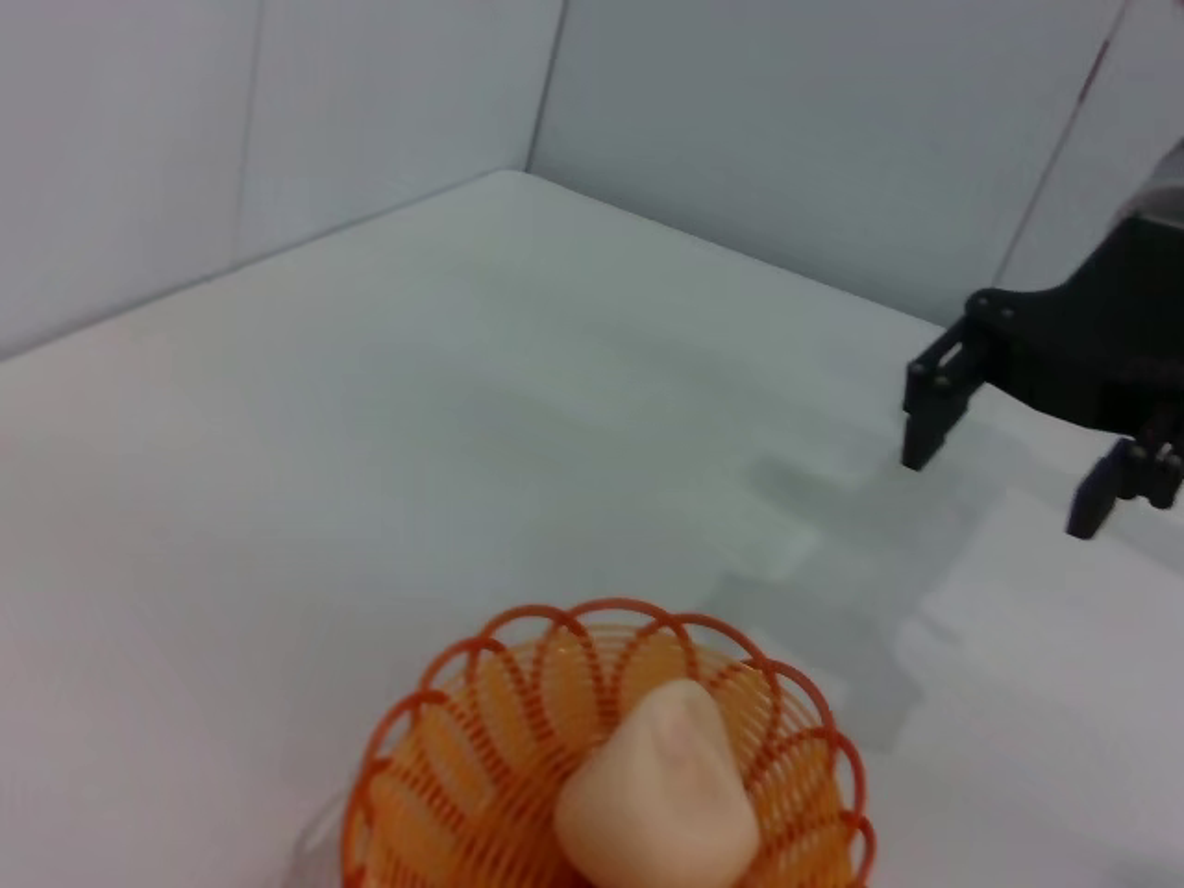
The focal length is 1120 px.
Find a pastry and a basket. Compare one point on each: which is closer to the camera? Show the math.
Pastry: at (652, 798), depth ≈ 28.7 cm
Basket: at (465, 779), depth ≈ 31.8 cm
Depths: 28.7 < 31.8
Closer: pastry
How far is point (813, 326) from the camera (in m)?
0.802
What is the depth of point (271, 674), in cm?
37.1
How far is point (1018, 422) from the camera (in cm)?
74.9
